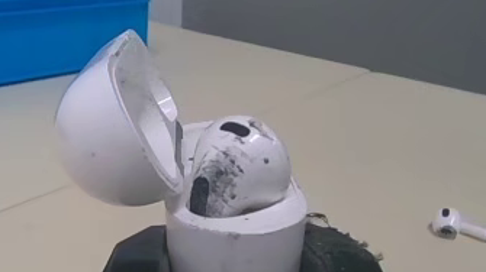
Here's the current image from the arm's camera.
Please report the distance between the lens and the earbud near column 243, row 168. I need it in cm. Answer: That's 7.5 centimetres.
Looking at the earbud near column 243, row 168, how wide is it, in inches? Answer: Looks like 0.5 inches.
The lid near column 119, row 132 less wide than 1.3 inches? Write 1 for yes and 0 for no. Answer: 1
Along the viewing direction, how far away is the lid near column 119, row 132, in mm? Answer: It's 71 millimetres away.
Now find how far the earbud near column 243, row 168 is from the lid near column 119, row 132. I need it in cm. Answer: They're about 1.7 centimetres apart.
